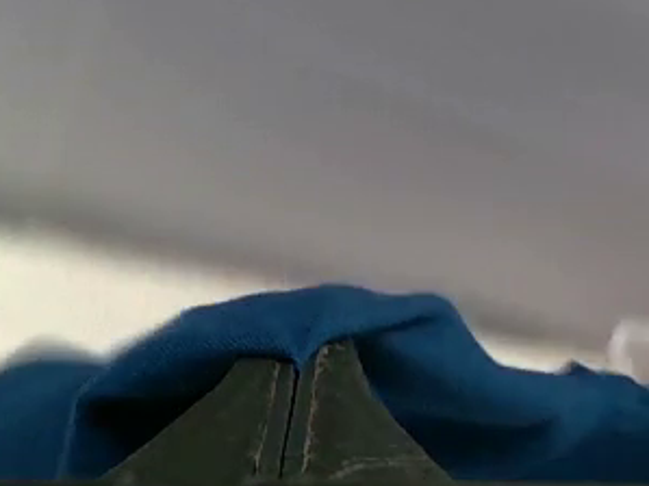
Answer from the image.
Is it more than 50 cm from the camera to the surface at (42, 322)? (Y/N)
Y
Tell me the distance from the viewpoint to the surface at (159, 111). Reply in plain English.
About 63.0 cm from the camera.
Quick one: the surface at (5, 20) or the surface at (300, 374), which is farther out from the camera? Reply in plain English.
Looks like the surface at (5, 20).
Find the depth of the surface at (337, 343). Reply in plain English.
13.0 cm from the camera.
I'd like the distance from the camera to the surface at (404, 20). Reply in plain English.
Roughly 58.2 cm from the viewpoint.
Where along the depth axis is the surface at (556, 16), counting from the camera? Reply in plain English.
Maybe 58.8 cm.
